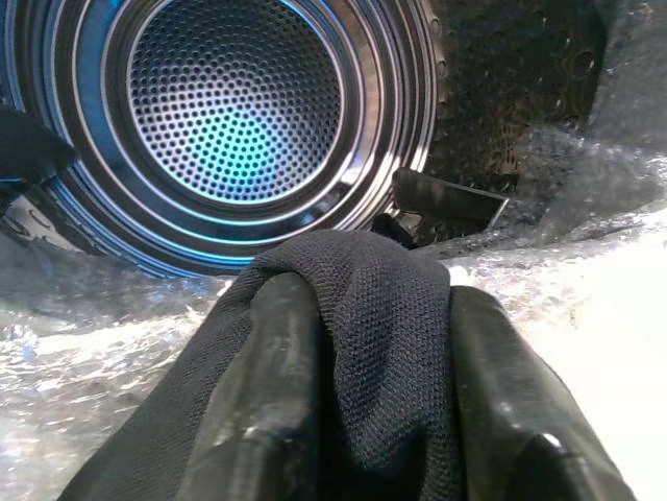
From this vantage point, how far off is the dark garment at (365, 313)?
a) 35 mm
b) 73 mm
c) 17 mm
b
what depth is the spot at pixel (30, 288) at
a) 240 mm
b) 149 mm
b
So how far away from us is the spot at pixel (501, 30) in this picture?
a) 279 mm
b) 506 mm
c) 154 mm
b
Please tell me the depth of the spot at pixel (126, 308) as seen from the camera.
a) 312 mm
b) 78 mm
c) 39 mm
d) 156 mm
d
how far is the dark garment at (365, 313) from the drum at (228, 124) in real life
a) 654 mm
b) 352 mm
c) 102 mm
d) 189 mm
a
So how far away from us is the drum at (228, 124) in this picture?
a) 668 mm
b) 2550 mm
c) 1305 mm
a
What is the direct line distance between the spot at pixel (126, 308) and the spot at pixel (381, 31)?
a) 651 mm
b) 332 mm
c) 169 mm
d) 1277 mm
a
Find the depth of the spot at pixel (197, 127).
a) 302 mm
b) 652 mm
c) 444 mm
b
